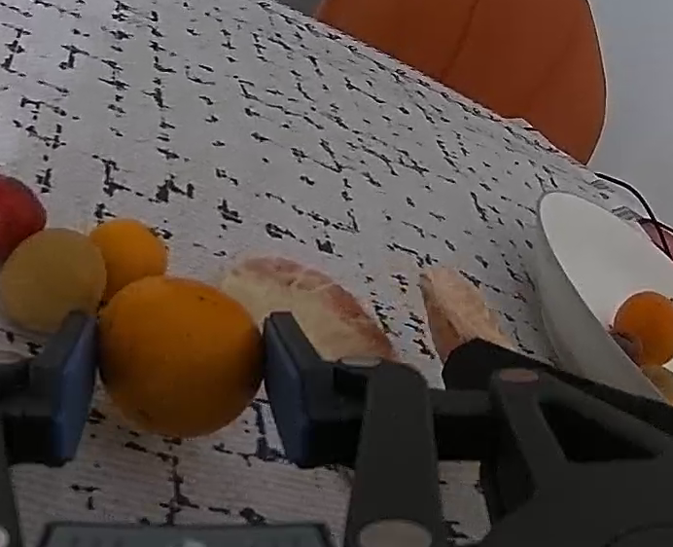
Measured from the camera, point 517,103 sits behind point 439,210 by 550mm.
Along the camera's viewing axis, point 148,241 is 196mm out.
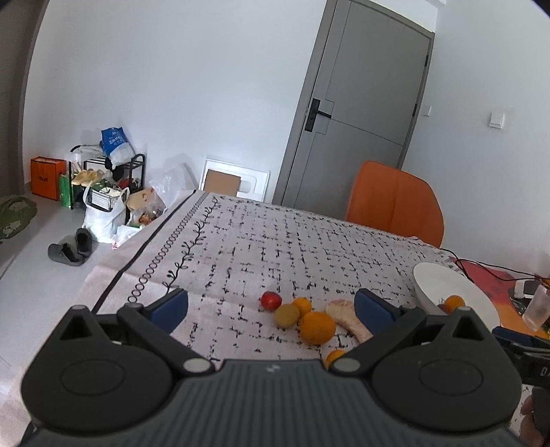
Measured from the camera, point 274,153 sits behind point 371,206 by 889mm.
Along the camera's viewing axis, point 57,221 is 1424mm out.
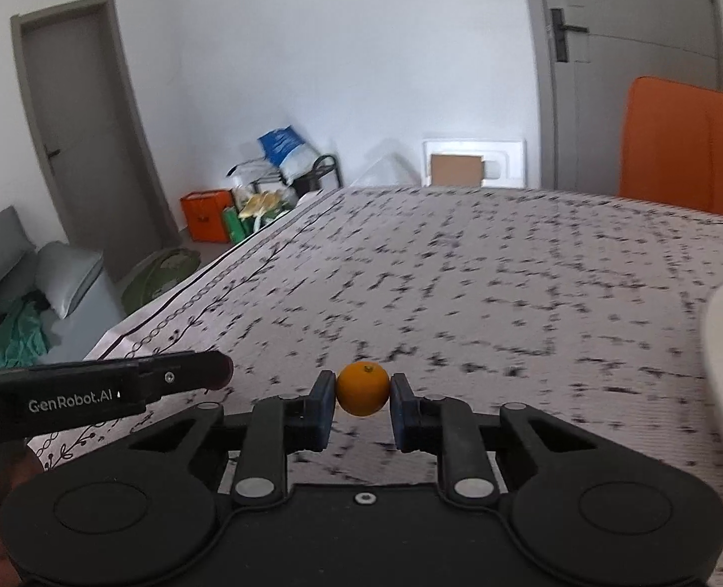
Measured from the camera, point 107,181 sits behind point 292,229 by 1575mm.
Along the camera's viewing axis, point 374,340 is 236mm out.
